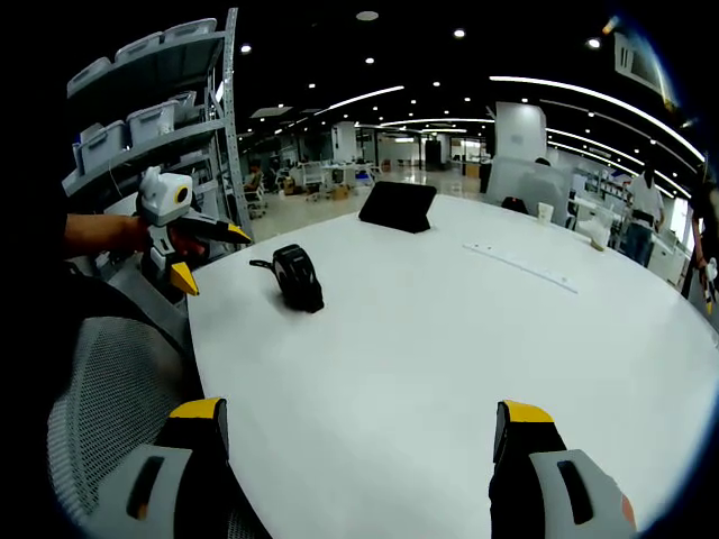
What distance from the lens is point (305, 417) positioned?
0.663ft

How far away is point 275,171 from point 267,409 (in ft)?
19.645

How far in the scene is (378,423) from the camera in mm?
194

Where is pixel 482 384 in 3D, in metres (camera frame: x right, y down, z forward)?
(0.128, 0.106, 0.216)

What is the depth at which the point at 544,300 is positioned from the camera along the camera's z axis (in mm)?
318

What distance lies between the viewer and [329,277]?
16.58 inches

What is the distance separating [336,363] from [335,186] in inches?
183.01

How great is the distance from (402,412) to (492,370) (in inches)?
4.54

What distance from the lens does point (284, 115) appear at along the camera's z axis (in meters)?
4.558

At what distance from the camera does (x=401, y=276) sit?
40.8 cm

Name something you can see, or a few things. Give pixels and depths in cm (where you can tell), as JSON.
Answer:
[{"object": "mesh chair", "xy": [108, 393]}, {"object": "tape measure", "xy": [298, 277], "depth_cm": 33.5}]

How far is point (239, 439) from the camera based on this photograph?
0.174m

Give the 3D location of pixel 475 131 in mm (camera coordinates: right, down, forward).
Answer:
(2684, -3651, 4335)

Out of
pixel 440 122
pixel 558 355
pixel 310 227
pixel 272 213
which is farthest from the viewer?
pixel 440 122

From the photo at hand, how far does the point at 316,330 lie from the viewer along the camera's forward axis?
1.011 feet

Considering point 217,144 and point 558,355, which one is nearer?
point 558,355

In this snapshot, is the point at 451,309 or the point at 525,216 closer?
the point at 451,309

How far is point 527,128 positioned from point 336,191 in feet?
13.190
